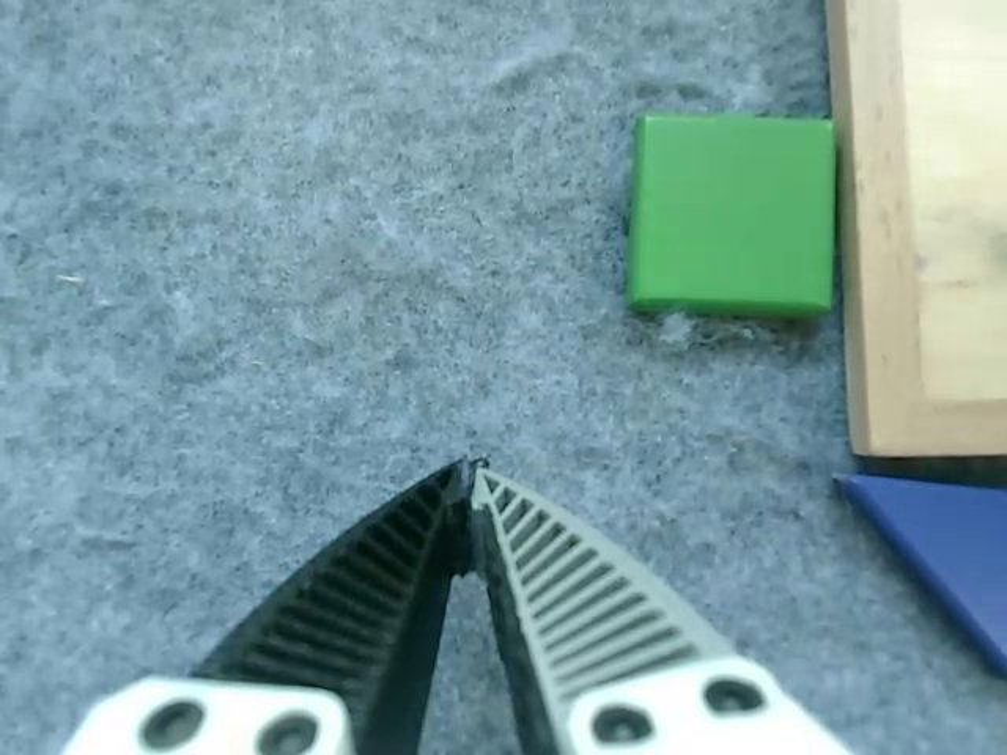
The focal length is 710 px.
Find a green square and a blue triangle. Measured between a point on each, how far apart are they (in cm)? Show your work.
Green square: pixel (732, 213), depth ≈ 12.4 cm
Blue triangle: pixel (944, 537), depth ≈ 11.7 cm
Gap in the image plane ≈ 6.4 cm
Depth gap = 12.4 − 11.7 = 0.7 cm
Distance = √(gap in the image plane² + depth gap²) = √(6.4² + 0.7²) = 6.4 cm
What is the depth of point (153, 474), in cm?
13.6
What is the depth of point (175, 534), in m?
0.134
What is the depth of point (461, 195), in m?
0.136
